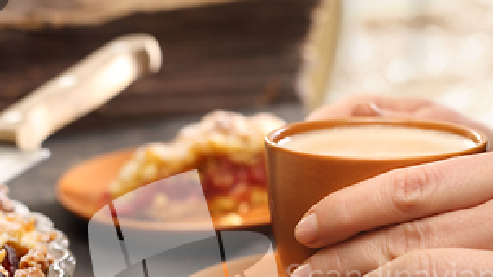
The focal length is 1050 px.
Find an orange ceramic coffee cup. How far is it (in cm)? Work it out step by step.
Position in the image: (332, 175)
Opposite edges: (270, 202), (472, 129)
Size in the image = √((472 - 270)² + (202 - 129)²) = 215 px
Real size ≈ 7.7 cm
Distance = focal length · real size / size in the image = 1050 · 7.7 / 215 = 37.6 cm
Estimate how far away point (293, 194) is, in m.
0.376
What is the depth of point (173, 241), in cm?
49.6
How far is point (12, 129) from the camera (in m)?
0.495
